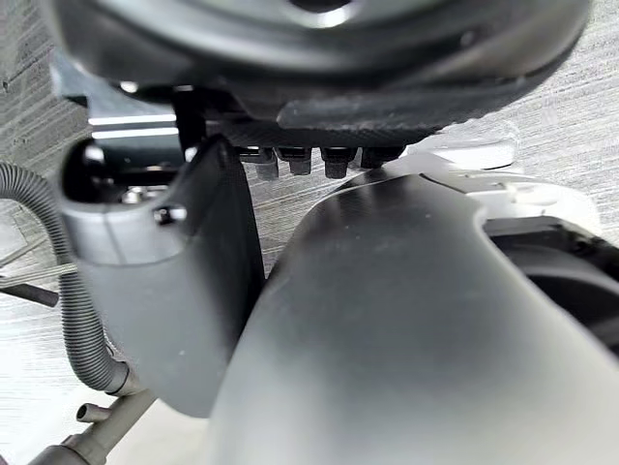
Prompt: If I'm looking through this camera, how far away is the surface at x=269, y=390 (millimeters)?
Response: 54 mm.

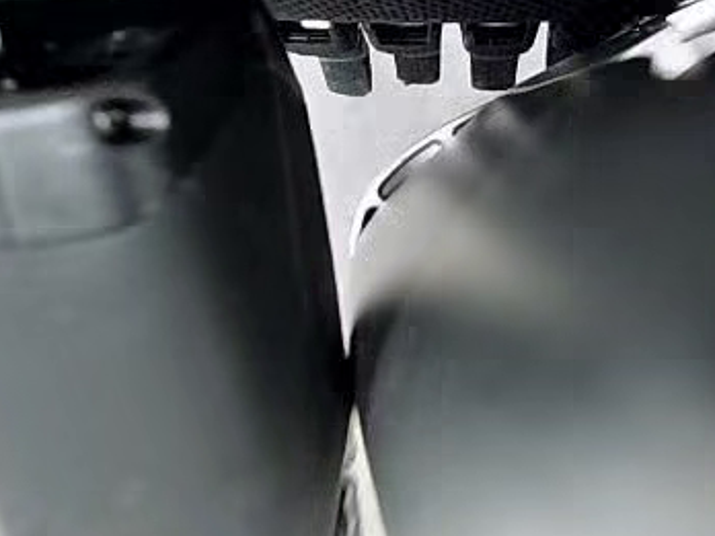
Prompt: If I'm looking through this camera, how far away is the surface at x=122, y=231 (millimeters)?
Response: 46 mm.

